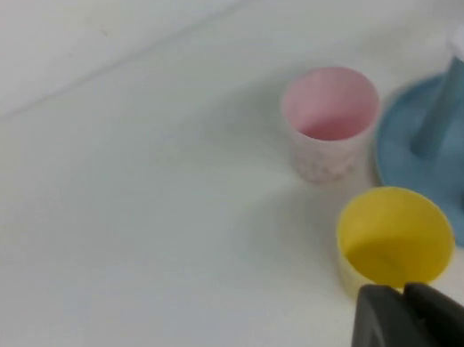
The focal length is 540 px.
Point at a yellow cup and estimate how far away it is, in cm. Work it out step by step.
Pixel: (394, 238)
Opposite edges: (338, 248), (451, 228)
Apparent size = √((451 - 338)² + (248 - 228)²) = 115 px
Physical size ≈ 9.1 cm
Distance = focal length · physical size / apparent size = 540 · 9.1 / 115 = 42.7 cm
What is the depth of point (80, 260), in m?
0.508
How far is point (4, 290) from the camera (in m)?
0.505
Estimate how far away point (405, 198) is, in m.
0.403
